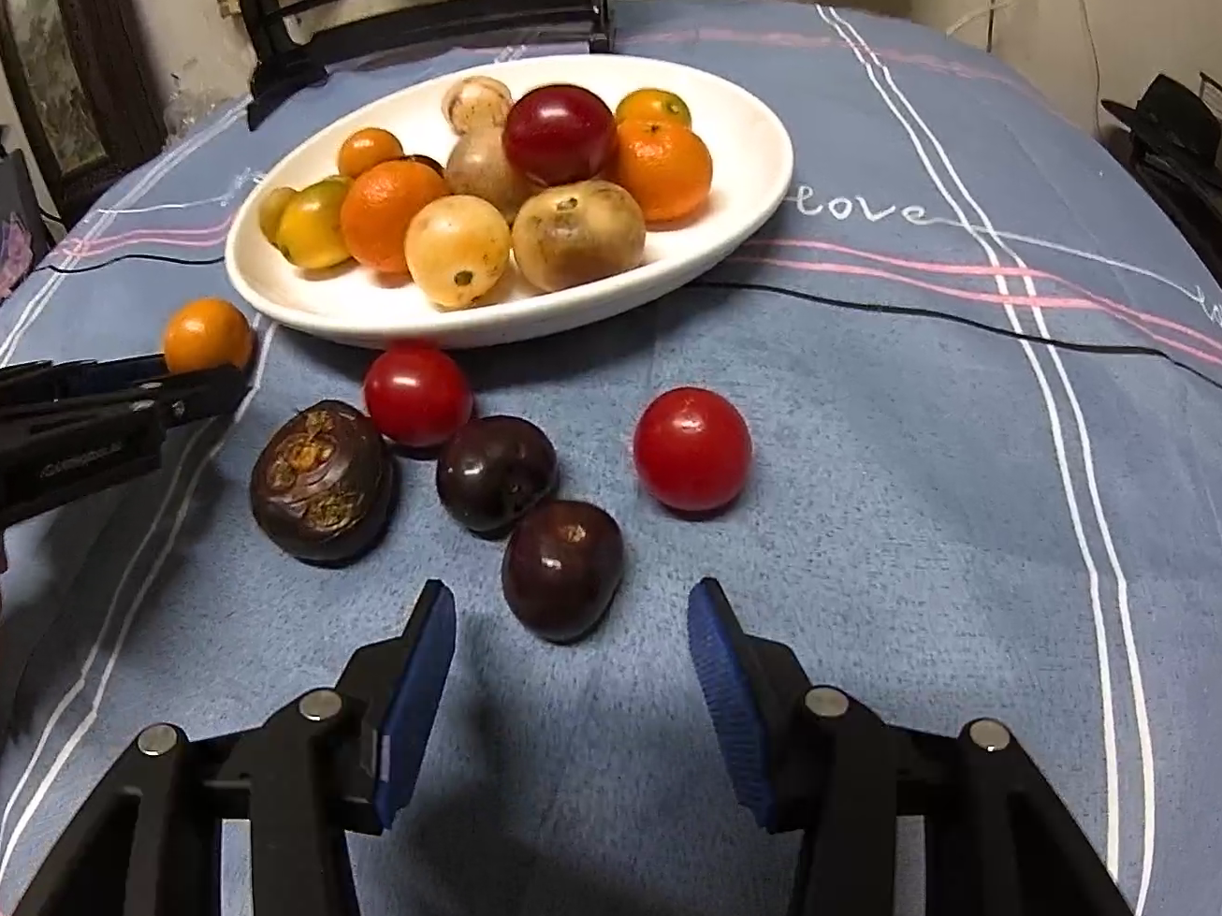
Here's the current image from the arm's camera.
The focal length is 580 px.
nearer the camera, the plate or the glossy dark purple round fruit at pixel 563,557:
the glossy dark purple round fruit
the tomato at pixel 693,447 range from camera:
132 mm
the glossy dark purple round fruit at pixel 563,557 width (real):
26 mm
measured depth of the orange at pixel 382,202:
188 mm
